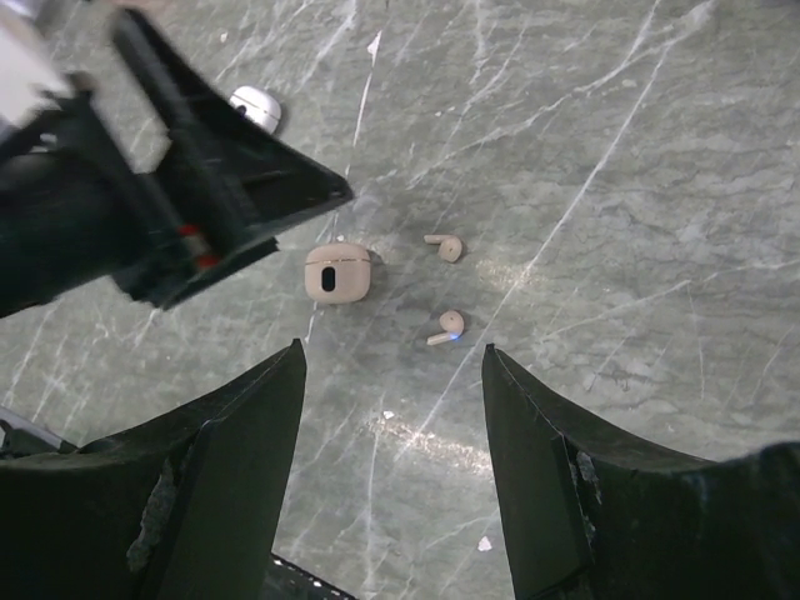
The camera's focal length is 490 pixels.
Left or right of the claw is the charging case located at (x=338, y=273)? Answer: left
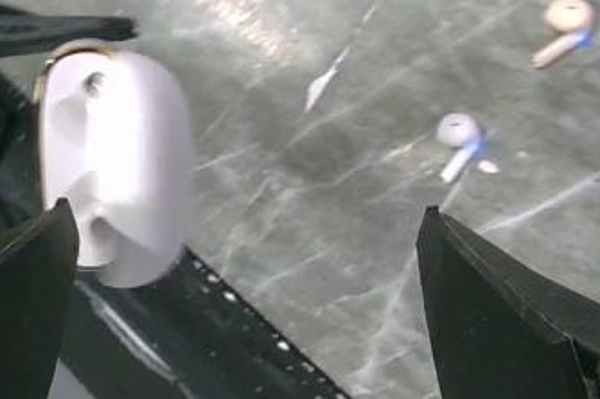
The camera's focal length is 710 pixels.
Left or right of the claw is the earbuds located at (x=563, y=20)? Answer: right
